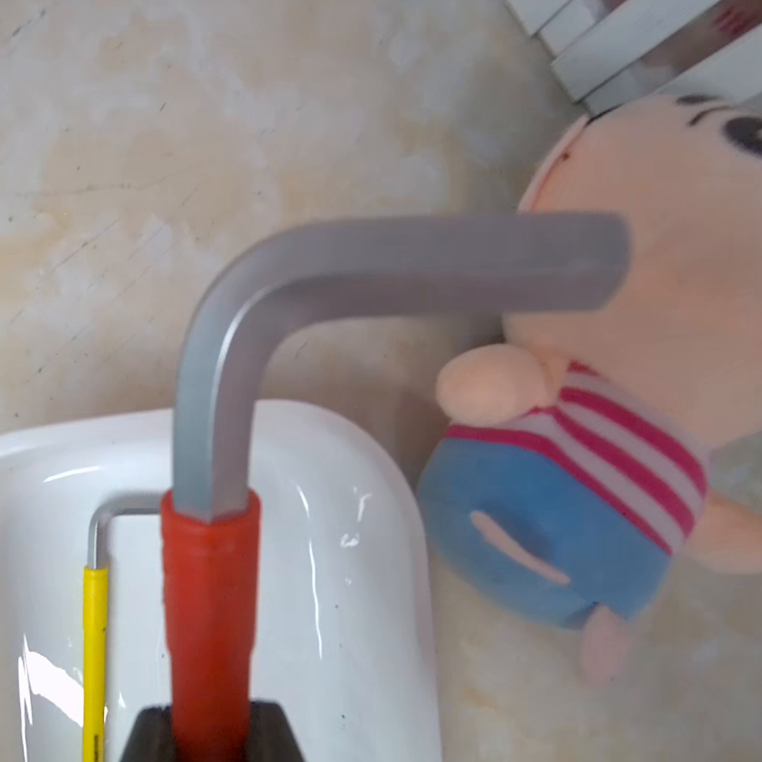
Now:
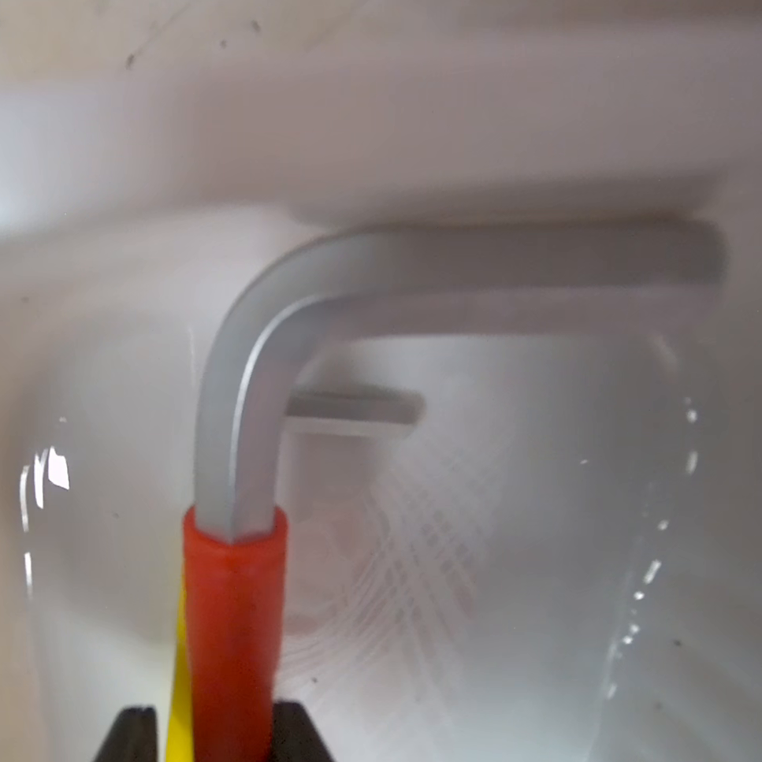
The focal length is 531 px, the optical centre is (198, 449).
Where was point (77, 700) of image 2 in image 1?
[15, 681]
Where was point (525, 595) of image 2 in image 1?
hidden
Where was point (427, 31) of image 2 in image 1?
[137, 360]
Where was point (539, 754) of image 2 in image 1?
[276, 685]
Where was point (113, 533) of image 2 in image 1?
[29, 577]
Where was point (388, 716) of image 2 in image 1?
hidden
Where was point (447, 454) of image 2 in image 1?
hidden
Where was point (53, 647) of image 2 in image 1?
[1, 648]
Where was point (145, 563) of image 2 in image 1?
[46, 592]
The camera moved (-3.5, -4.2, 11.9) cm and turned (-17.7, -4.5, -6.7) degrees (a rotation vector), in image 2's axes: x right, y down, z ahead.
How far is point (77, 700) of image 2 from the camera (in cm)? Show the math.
Match in image 1: (15, 681)
Lens distortion: small, but non-square pixels can throw off triangulation
Depth ≈ 11.6 cm
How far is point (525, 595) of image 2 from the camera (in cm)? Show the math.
Match in image 1: hidden, so can't triangulate
Depth ≈ 11.0 cm
